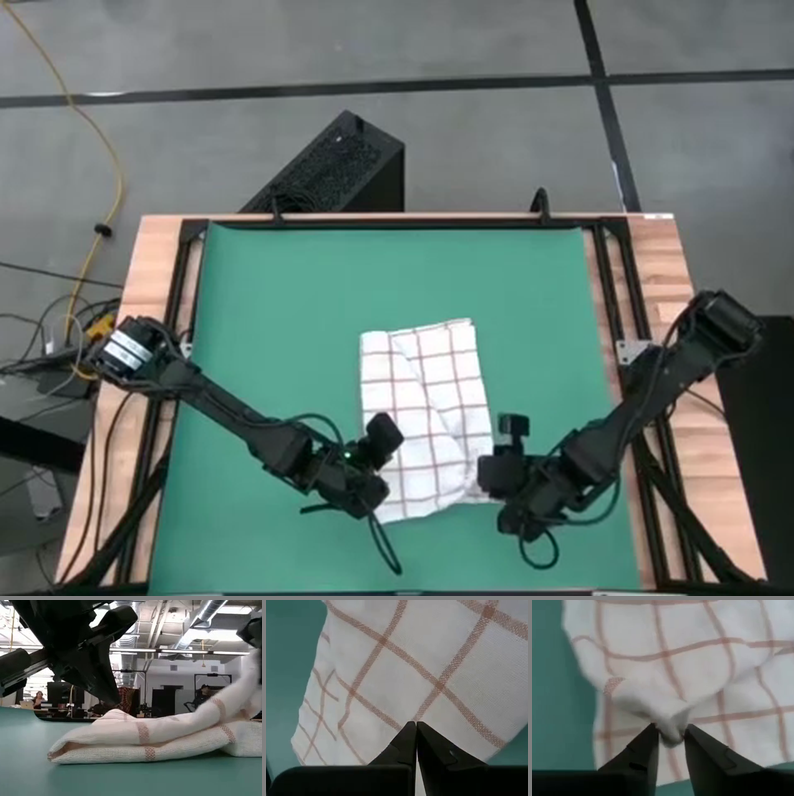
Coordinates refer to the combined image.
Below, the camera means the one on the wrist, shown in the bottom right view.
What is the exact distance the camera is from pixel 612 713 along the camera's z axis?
0.546ft

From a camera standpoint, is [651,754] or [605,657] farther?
[605,657]

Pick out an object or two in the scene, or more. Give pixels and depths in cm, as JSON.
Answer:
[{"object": "towel", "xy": [668, 732], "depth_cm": 11.1}]

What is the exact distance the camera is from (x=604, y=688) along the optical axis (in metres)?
0.148

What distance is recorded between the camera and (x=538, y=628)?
0.185m

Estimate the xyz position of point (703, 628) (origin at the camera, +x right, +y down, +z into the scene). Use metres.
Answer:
(0.041, -0.071, 0.201)

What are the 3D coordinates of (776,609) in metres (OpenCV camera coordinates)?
(0.121, -0.094, 0.213)

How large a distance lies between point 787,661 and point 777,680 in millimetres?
29

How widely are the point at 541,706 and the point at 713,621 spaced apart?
189mm

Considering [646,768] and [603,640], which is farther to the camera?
[603,640]

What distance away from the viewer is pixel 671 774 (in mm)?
164

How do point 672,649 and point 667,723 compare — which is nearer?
point 667,723

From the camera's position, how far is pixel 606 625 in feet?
0.610

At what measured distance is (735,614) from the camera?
20.7 centimetres

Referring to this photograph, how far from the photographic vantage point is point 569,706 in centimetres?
17.6

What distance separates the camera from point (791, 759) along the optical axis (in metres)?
0.193

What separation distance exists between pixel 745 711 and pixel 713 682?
4.4 cm

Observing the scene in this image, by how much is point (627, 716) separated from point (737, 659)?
0.385 ft
